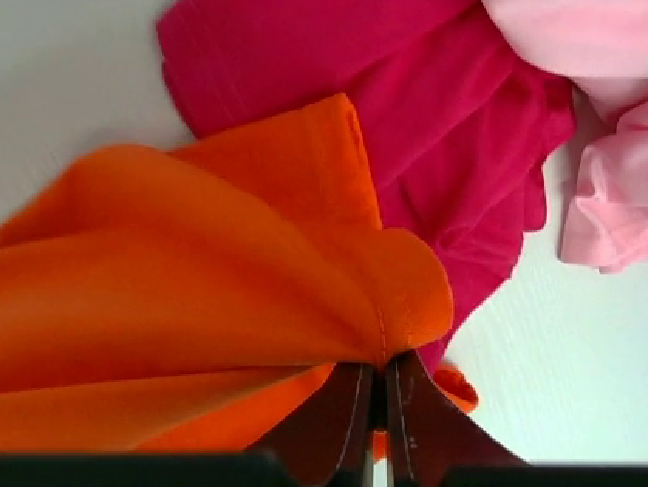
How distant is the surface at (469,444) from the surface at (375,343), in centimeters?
5.3 centimeters
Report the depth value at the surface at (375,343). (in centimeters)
13.1 centimeters
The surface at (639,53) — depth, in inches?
9.0 inches
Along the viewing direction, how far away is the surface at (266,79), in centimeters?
25.7 centimeters
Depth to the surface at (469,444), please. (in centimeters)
7.9 centimeters
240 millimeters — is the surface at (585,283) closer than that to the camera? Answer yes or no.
no
